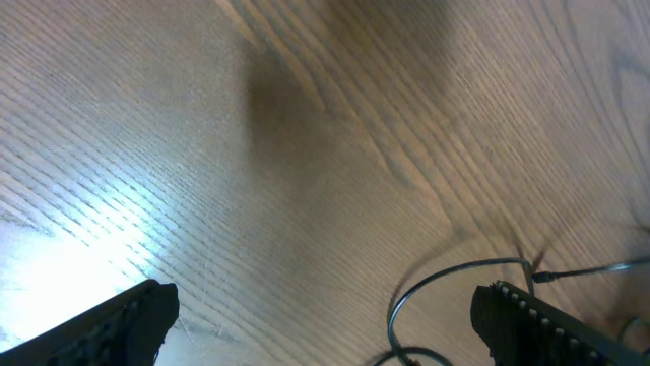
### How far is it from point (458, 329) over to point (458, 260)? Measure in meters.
~0.074 meters.

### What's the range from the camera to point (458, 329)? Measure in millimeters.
~327 millimeters.

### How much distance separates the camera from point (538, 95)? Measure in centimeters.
~31.1 centimeters.

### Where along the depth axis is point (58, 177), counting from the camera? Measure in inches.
~8.1 inches.

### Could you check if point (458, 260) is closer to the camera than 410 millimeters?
Yes.

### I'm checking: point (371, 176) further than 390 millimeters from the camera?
No.

